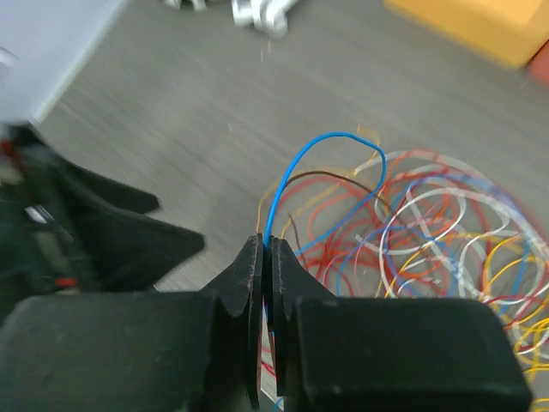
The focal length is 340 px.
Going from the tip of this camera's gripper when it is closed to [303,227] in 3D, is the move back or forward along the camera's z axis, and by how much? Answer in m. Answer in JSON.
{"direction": "forward", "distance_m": 0.232}

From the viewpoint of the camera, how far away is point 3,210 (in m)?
0.17

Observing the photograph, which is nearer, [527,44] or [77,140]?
[527,44]

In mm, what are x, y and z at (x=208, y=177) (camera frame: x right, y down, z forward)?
(-84, -35, 419)

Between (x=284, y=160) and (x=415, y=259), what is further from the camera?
(x=284, y=160)

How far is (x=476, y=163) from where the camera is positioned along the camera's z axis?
35.0 cm

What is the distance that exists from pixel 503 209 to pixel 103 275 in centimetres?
36.2

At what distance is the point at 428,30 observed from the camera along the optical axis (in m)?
0.38

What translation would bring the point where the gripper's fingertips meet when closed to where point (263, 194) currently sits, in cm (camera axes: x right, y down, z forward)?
(-1.1, -3.1, 24.9)

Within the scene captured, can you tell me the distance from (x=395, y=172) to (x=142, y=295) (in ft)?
1.20

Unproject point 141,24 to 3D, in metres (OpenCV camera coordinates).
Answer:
(-0.194, -0.261, 0.479)

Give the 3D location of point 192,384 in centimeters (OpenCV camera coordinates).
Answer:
(-0.9, 1.9, 3.6)

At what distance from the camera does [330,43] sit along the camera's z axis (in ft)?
1.34

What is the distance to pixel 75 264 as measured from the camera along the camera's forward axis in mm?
175

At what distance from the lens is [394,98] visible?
380 mm

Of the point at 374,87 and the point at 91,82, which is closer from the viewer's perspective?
the point at 374,87

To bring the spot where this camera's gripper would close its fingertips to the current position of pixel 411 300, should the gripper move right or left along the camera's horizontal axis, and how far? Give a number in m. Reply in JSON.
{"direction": "right", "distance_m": 0.017}

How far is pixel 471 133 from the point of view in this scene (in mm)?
355

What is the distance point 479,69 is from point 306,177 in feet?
0.73

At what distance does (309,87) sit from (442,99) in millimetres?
150

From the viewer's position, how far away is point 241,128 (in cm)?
41.8

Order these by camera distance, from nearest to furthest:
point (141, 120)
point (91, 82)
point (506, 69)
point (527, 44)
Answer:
point (527, 44)
point (506, 69)
point (141, 120)
point (91, 82)

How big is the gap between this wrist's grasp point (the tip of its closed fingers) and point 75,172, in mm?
190

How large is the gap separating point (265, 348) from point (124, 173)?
0.941ft

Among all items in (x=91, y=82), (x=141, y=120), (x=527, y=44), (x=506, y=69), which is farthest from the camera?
(x=91, y=82)

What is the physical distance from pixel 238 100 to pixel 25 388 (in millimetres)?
423

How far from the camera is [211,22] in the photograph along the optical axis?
45.2 centimetres
